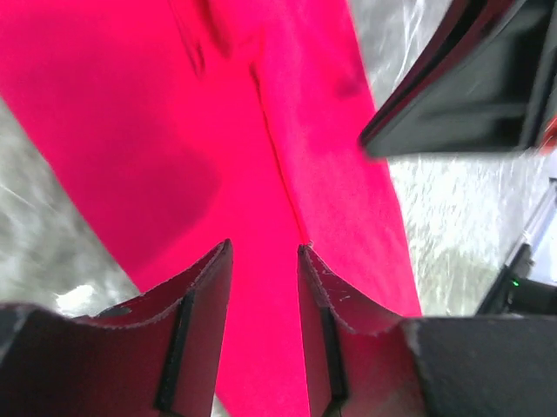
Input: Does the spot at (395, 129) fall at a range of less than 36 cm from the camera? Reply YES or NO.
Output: YES
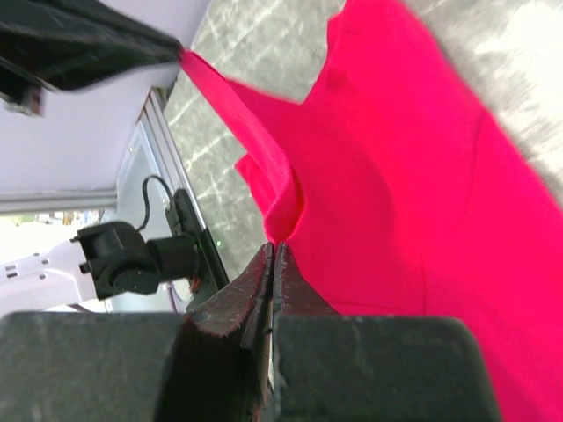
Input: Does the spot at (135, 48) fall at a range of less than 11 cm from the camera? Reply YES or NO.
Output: NO
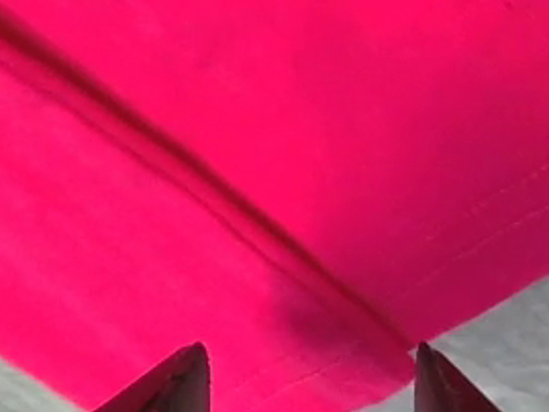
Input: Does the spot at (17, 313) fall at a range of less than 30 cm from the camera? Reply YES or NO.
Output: YES
